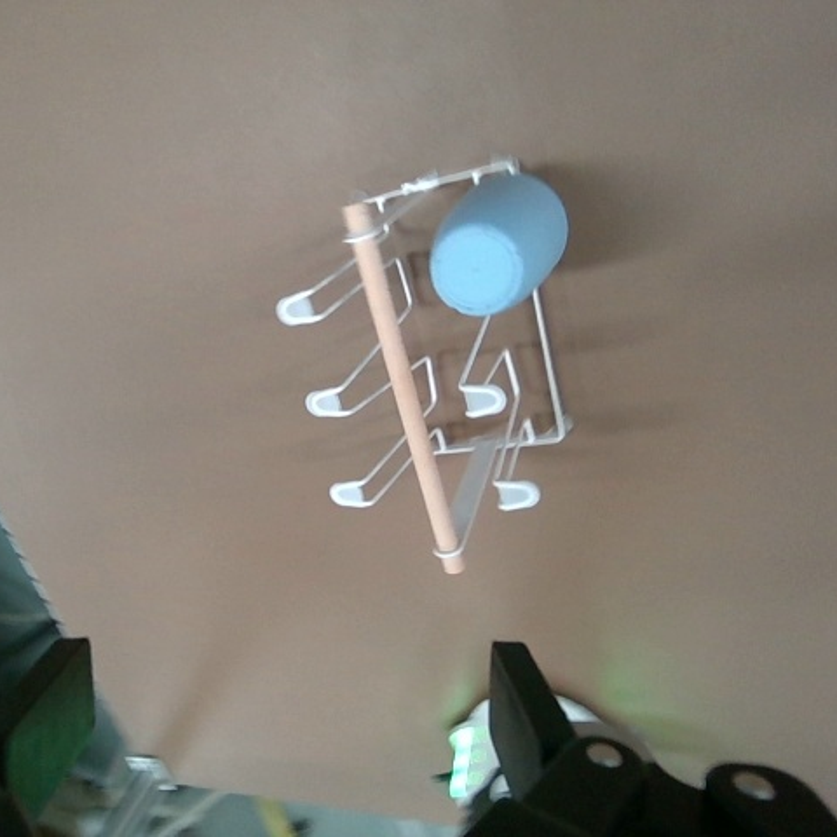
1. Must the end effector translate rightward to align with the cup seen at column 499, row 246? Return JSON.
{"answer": true}
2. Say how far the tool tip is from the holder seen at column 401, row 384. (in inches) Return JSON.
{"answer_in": 10.4}
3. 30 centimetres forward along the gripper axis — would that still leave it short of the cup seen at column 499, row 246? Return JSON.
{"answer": false}
